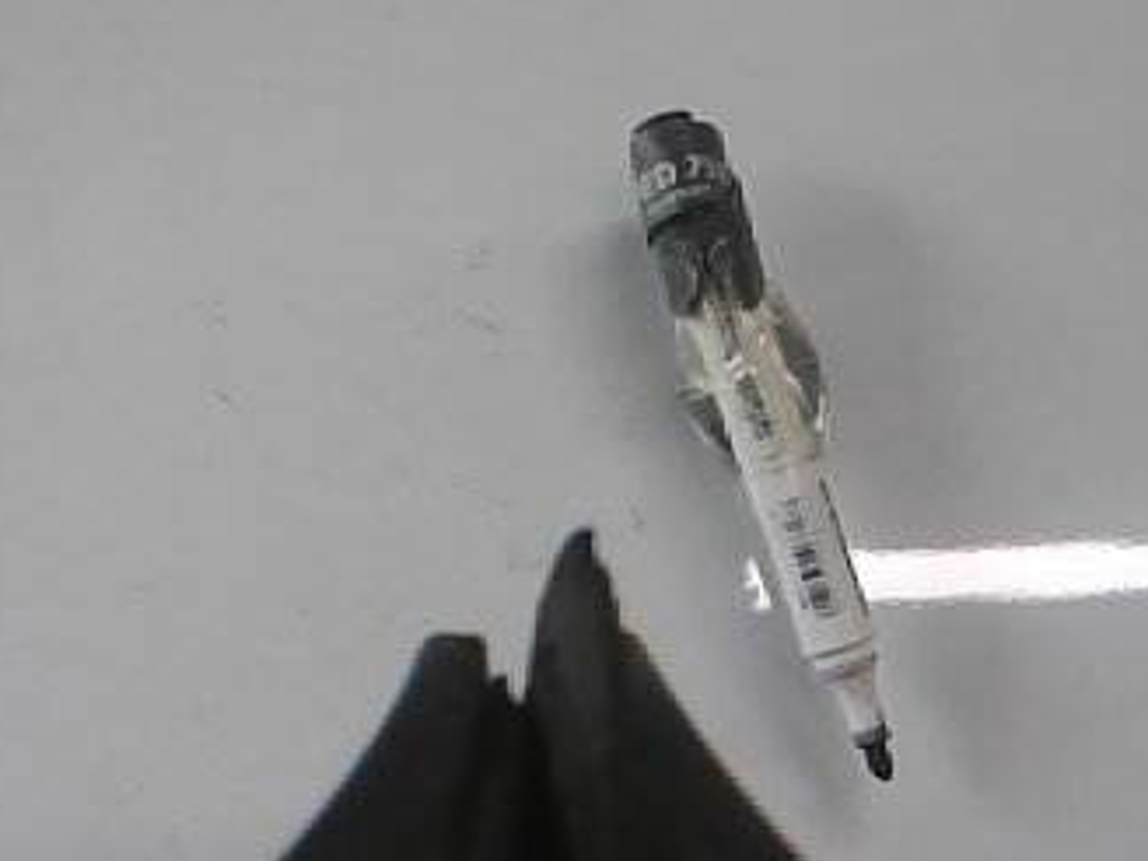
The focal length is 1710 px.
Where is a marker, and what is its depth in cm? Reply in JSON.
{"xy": [764, 425], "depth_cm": 33.4}
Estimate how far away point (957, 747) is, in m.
0.343
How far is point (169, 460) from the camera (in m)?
0.366
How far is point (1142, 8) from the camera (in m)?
0.372
